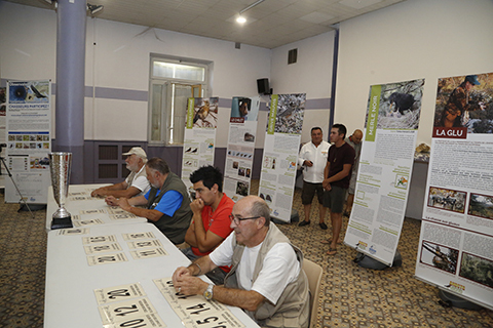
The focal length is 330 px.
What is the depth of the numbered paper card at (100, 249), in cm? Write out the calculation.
Edge pixels: (84, 250), (120, 246)
True size ≈ 21.9 cm
Apparent size = √((120 − 84)² + (250 − 246)²) = 36 px
Depth = focal length × true size / apparent size = 330 × 21.9 / 36 = 200.7 cm
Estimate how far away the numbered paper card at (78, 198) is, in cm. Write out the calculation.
Edge pixels: (68, 198), (92, 197)
True size ≈ 23.7 cm
Apparent size = √((92 − 68)² + (198 − 197)²) = 24 px
Depth = focal length × true size / apparent size = 330 × 23.7 / 24 = 325.9 cm
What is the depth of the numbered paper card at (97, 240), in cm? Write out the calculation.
Edge pixels: (82, 241), (115, 237)
True size ≈ 21.7 cm
Apparent size = √((115 − 82)² + (241 − 237)²) = 33 px
Depth = focal length × true size / apparent size = 330 × 21.7 / 33 = 217.0 cm
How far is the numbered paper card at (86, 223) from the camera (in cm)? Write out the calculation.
Edge pixels: (73, 224), (102, 220)
True size ≈ 21.9 cm
Apparent size = √((102 − 73)² + (224 − 220)²) = 29 px
Depth = focal length × true size / apparent size = 330 × 21.9 / 29 = 249.2 cm
